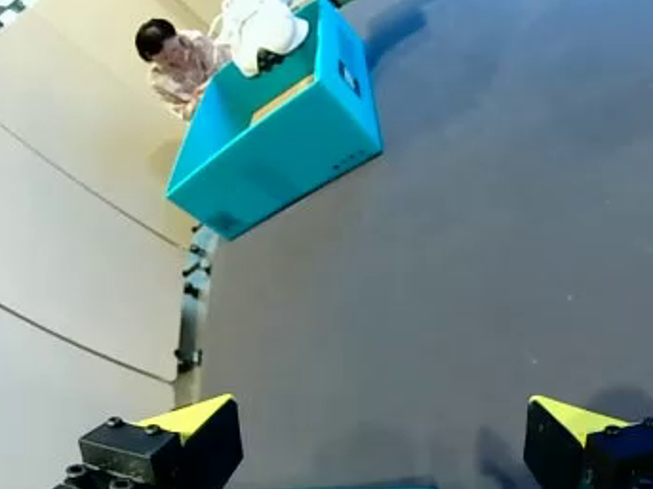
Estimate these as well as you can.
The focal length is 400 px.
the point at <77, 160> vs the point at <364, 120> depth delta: 1.31 metres
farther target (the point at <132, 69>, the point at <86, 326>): the point at <132, 69>
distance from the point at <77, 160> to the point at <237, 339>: 1.87 metres
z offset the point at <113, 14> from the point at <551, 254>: 1.78 metres
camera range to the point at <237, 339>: 0.53 metres
